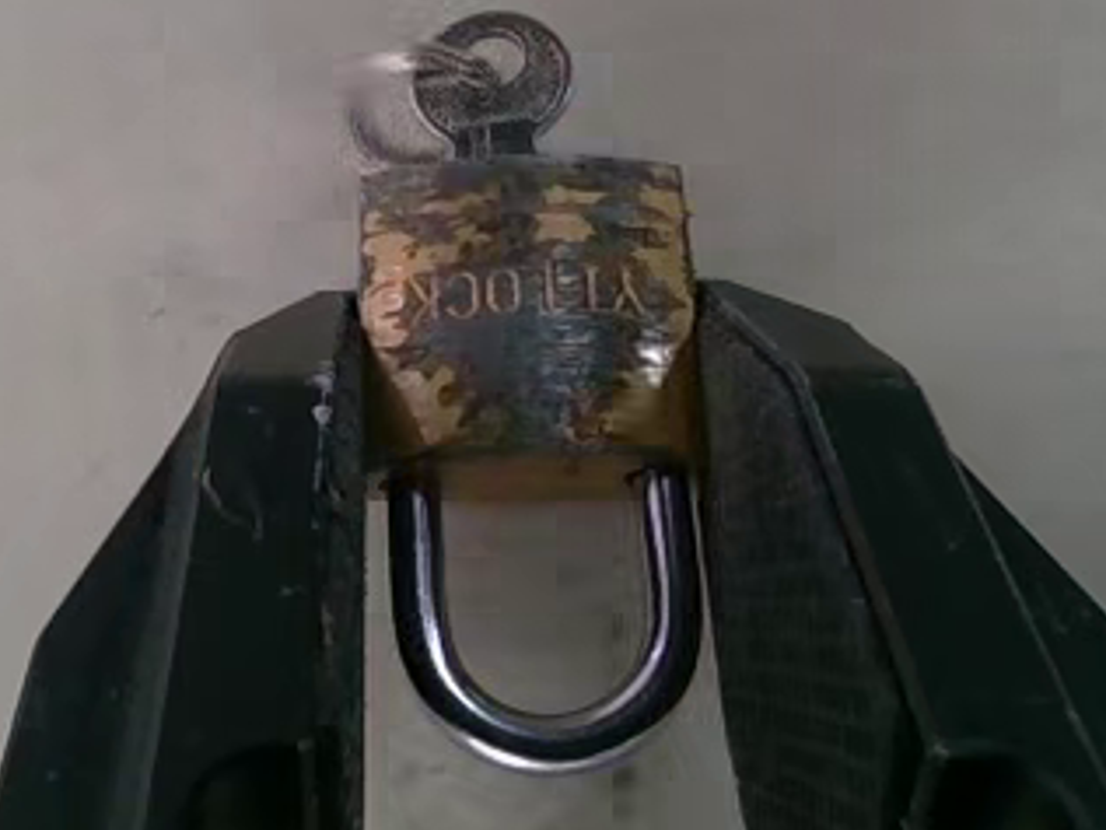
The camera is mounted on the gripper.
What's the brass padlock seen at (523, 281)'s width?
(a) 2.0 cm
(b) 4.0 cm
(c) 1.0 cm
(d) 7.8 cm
a
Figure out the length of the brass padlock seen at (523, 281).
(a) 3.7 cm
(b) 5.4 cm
b
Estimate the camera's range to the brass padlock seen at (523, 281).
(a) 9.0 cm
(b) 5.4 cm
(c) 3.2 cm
a
